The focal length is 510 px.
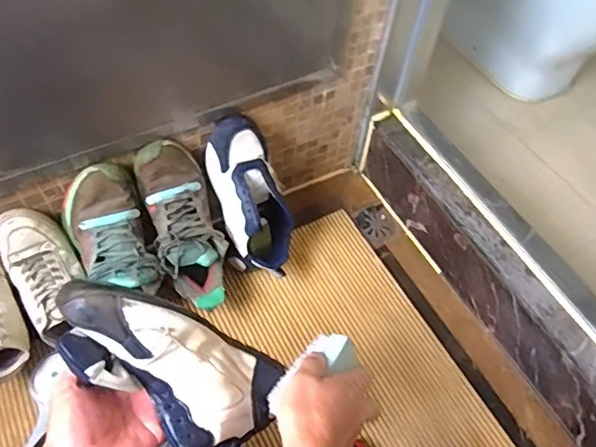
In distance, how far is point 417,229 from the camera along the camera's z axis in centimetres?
102.8

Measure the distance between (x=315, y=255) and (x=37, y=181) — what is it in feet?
1.612

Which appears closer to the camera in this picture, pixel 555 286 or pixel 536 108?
pixel 555 286

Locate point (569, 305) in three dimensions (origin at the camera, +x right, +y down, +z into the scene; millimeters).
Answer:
(425, 128, 799)

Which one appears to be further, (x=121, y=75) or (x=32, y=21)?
(x=121, y=75)

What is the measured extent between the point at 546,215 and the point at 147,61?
2.994 ft

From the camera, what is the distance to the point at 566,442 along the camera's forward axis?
827 mm

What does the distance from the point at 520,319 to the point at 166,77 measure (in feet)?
2.180

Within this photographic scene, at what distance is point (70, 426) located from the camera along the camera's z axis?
1.407 ft

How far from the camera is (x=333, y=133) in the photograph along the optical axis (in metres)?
1.031

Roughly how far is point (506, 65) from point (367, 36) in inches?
23.45

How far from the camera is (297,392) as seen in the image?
47.0 centimetres

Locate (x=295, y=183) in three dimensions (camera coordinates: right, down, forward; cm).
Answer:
(-0.6, -8.3, 107.0)

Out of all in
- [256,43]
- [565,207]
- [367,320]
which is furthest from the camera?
[565,207]

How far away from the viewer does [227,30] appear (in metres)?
0.712

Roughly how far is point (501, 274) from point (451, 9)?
33.25 inches

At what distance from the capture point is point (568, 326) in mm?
777

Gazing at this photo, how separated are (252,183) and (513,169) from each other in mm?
678

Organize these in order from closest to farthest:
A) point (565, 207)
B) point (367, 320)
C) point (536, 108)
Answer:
point (367, 320)
point (565, 207)
point (536, 108)

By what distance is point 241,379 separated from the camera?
516 mm

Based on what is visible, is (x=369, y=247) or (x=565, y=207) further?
(x=565, y=207)

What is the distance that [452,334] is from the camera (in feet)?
3.036

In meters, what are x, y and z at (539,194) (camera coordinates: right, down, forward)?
(0.555, -0.067, 1.172)
